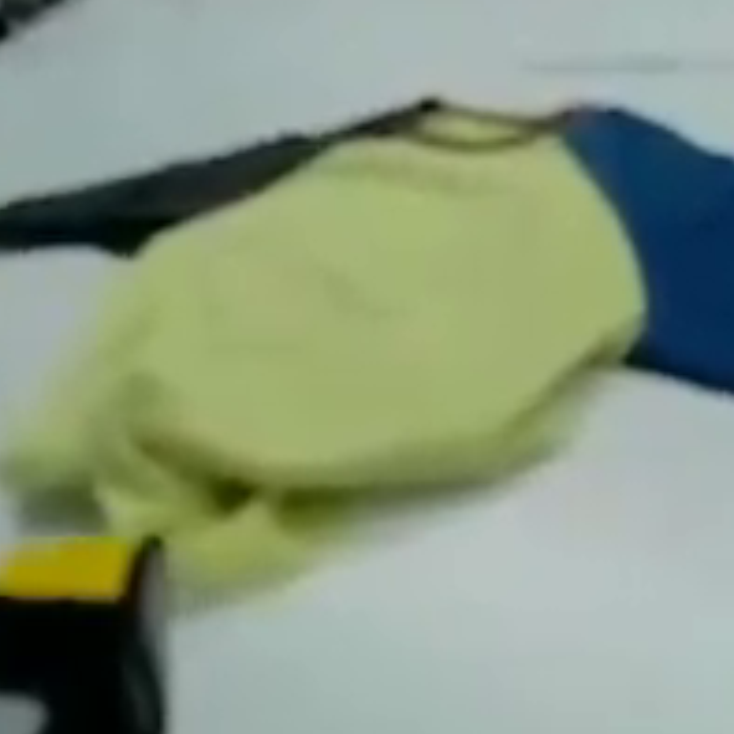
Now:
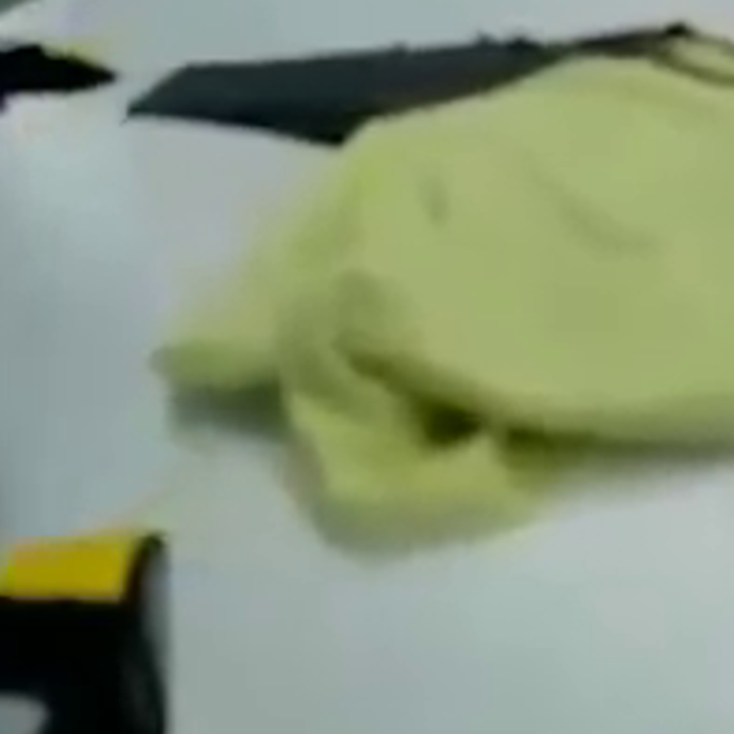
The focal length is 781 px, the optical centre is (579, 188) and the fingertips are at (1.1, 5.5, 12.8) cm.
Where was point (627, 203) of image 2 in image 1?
[380, 273]
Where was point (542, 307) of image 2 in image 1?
[301, 381]
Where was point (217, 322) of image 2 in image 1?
[39, 429]
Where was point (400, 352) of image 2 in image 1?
[174, 437]
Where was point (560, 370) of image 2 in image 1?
[315, 435]
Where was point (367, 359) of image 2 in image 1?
[151, 447]
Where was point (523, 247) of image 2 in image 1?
[290, 329]
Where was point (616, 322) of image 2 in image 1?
[365, 385]
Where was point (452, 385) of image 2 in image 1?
[220, 460]
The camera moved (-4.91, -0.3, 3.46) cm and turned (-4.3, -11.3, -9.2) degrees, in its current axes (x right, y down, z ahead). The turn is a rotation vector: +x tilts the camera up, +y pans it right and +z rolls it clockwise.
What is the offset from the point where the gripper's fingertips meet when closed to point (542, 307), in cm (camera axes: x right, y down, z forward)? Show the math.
Same point in image 1: (301, 381)
Lens distortion: too large to triangulate
Depth ≈ 29.3 cm
Right of the camera = (x - centre x) * depth / focal length = (542 - 579) * 29.3 / 781 = -1.4 cm
Down from the camera = (y - centre y) * depth / focal length = (307 - 188) * 29.3 / 781 = 4.5 cm
From the fingertips = (right, down, depth) - fingertips = (-1.4, 4.5, 29.3) - (1.1, 5.5, 12.8) = (-2.5, -1.0, 16.5) cm
Would the fingertips close on that exact spot? no
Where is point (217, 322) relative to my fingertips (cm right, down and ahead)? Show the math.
Same point in image 1: (39, 429)
Lens distortion: too large to triangulate
Depth ≈ 28.7 cm
Right of the camera ≈ -14.5 cm
Down from the camera ≈ 5.4 cm
From the fingertips = (right, down, depth) - fingertips = (-14.5, 5.4, 28.7) - (1.1, 5.5, 12.8) = (-15.6, -0.1, 15.9) cm
Would the fingertips close on that exact spot? no
